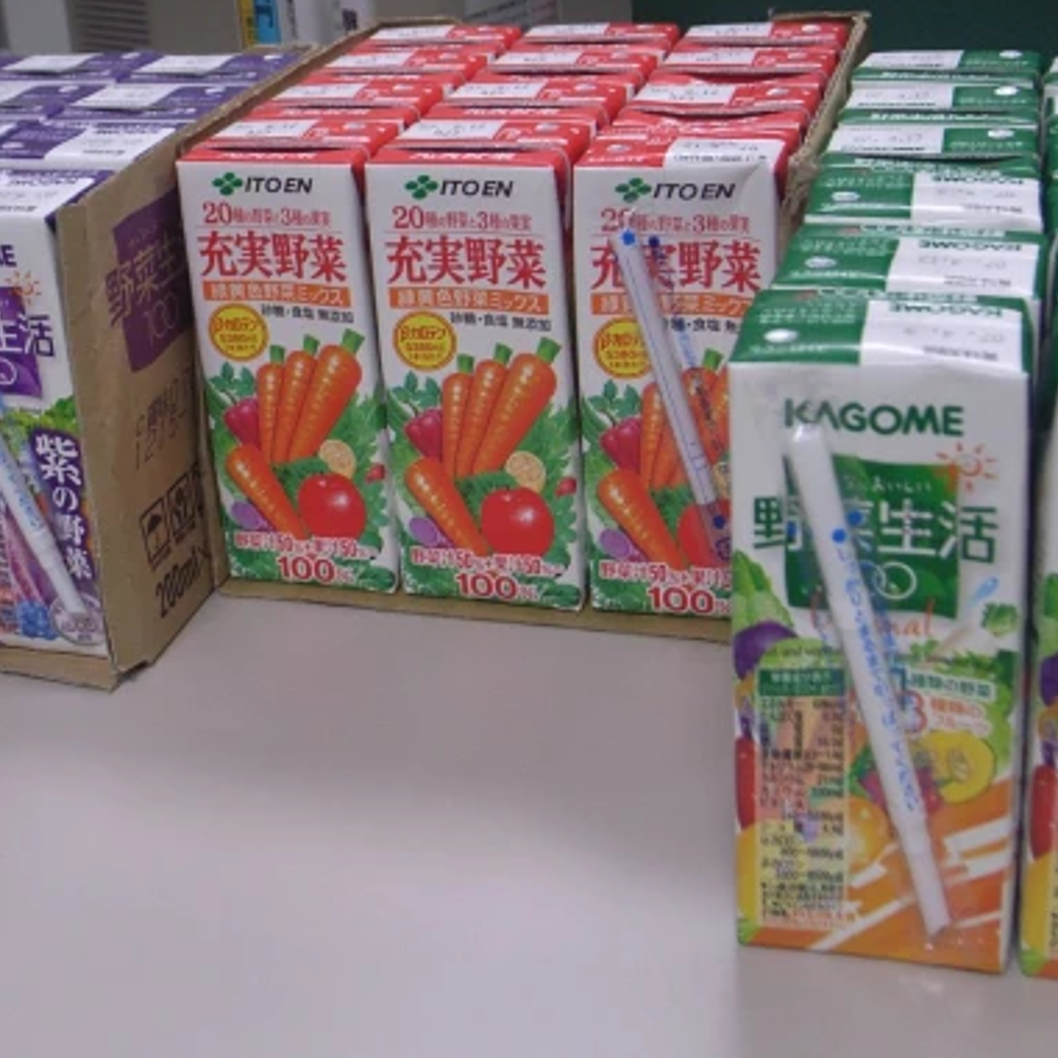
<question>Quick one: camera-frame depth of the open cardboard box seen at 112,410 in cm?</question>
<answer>54.3</answer>
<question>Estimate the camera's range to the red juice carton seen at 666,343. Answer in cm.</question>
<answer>53.0</answer>
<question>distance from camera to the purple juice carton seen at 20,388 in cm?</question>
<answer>53.8</answer>
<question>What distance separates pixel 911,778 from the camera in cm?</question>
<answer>43.6</answer>
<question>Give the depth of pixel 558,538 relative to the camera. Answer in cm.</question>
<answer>55.8</answer>
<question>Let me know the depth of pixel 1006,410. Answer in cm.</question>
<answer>41.1</answer>
